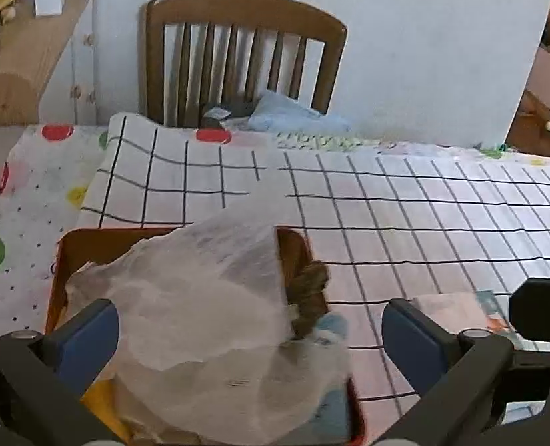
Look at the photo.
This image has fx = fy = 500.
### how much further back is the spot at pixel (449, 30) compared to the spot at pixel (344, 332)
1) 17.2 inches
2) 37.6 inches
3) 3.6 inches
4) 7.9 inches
2

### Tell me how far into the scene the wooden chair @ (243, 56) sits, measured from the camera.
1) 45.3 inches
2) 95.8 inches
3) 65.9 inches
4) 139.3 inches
1

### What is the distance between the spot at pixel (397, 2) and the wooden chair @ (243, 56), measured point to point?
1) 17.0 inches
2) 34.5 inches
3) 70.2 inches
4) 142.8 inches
1

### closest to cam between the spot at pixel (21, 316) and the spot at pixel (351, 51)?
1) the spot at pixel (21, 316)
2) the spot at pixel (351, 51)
1

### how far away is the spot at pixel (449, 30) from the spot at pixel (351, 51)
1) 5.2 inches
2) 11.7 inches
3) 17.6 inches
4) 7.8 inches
2

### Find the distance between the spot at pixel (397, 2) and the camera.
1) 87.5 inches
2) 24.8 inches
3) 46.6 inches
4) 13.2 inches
3

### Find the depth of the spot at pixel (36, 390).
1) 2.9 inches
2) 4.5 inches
1

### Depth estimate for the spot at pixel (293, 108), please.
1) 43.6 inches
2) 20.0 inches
1

